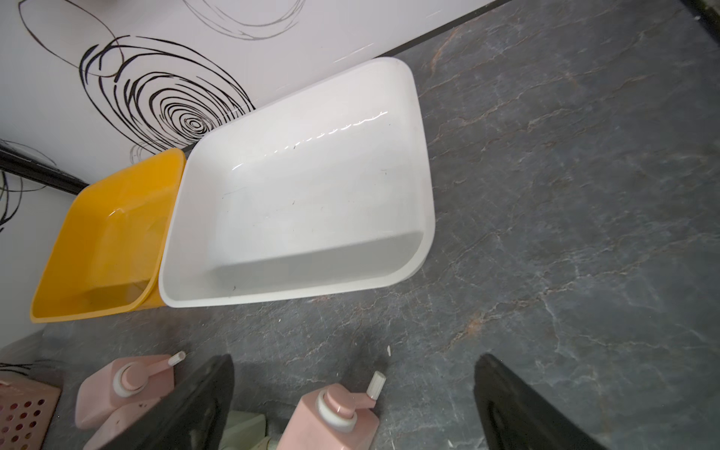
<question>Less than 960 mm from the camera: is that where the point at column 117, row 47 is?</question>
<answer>yes</answer>
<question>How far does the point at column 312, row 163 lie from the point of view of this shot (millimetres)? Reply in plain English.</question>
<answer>From the viewpoint of this photo, the point at column 312, row 163 is 374 mm away.</answer>
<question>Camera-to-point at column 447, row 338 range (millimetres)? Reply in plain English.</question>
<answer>The picture puts the point at column 447, row 338 at a depth of 238 mm.</answer>
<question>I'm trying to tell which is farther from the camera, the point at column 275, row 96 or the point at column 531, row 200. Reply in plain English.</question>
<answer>Between the point at column 531, row 200 and the point at column 275, row 96, the one that lies farther from the camera is the point at column 275, row 96.</answer>
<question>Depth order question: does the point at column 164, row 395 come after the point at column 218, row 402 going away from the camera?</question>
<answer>yes</answer>
